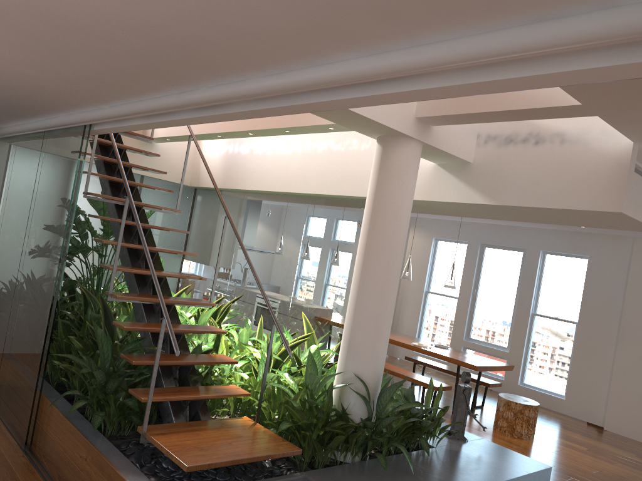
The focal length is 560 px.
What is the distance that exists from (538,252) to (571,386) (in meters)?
2.04

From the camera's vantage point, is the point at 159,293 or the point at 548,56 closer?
the point at 548,56

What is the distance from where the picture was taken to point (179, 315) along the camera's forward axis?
5177 millimetres

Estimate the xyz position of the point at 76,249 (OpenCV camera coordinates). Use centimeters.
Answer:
(-247, 9, 561)

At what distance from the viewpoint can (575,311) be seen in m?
8.28

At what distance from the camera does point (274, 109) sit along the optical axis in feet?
7.81

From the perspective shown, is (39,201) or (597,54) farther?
(39,201)

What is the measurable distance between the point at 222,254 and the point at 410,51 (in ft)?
18.0

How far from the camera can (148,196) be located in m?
7.14

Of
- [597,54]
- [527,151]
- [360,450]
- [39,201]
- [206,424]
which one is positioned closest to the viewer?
[597,54]

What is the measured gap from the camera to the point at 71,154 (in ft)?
13.0

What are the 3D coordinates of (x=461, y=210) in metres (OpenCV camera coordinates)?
(1.20, -0.26, 4.75)

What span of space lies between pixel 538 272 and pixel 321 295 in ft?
15.4

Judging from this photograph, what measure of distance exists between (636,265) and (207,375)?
6309mm

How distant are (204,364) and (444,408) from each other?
1880mm

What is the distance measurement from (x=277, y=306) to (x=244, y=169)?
5.58 ft

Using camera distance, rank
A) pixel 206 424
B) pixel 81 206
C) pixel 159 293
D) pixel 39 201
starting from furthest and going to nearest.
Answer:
pixel 81 206 > pixel 39 201 > pixel 206 424 > pixel 159 293

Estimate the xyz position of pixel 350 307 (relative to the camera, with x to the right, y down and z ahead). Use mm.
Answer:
(206, 466, 3841)

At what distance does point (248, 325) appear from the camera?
19.2ft

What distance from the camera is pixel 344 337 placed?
385 cm

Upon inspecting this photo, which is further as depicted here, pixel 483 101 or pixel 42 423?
pixel 42 423

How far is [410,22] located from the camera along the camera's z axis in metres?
1.48

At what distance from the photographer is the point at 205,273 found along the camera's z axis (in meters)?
7.09
